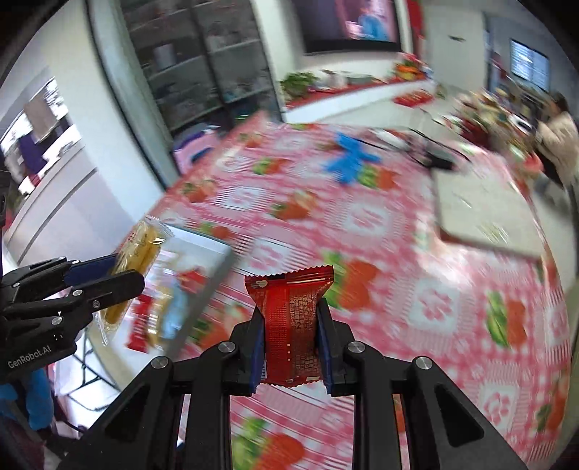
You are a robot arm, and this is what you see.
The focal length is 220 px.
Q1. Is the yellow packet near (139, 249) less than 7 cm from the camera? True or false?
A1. false

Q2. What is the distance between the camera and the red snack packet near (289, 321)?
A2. The distance from the camera to the red snack packet near (289, 321) is 9.8 cm.

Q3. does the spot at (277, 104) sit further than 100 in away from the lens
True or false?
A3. false

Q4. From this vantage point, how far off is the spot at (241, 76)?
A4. In camera coordinates, the spot at (241, 76) has a depth of 129.4 cm.

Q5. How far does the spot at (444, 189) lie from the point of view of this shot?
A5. The estimated depth of the spot at (444, 189) from the camera is 33.4 cm.

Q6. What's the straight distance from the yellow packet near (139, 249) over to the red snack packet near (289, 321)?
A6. distance from the yellow packet near (139, 249) to the red snack packet near (289, 321) is roughly 12.1 cm

